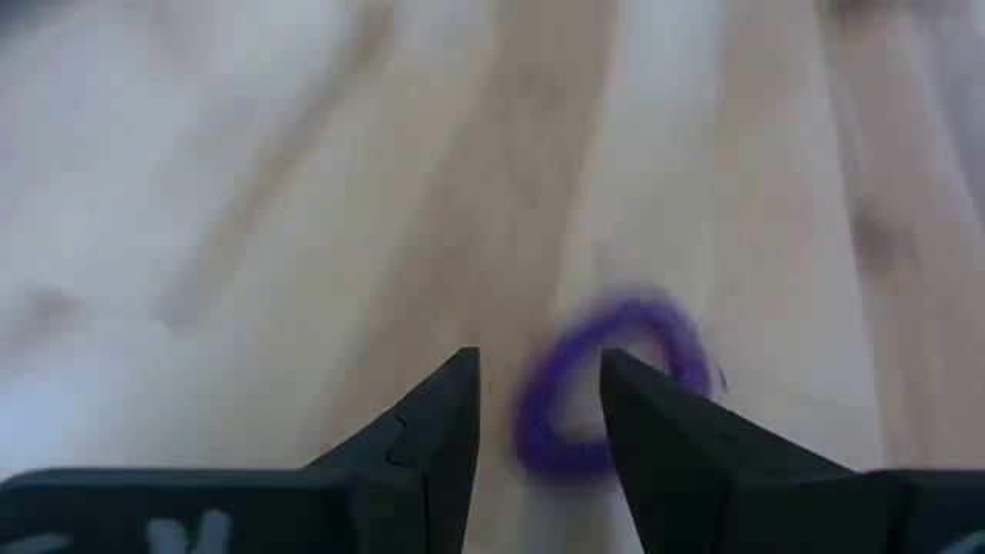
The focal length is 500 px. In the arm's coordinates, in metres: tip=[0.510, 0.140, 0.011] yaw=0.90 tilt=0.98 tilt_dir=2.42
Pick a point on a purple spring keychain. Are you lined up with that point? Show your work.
Purple spring keychain: at (559, 459)
Where the gripper would land if lowered vertically: (531, 401)
Gap right in the picture: about 0.006 m
Gap up in the picture: about -0.013 m
Picture right, in the arm's axes = (cos(yaw), sin(yaw)) = (cos(0.90), sin(0.90)) = (0.622, 0.783)
Picture up, in the arm's axes = (-sin(yaw), cos(yaw)) = (-0.783, 0.622)
Move = gap right * picture right + gap up * picture up = 0.006 * (0.622, 0.783) + (-0.013) * (-0.783, 0.622) = (0.014, -0.003) m
New position = tip + move = (0.510, 0.140) + (0.014, -0.003) = (0.524, 0.137) m
Length of the move = sqrt(0.014^2 + (-0.003)^2) = 0.014 m
Lined up (within 0.02 m)? 0.014 < 0.02, so yes
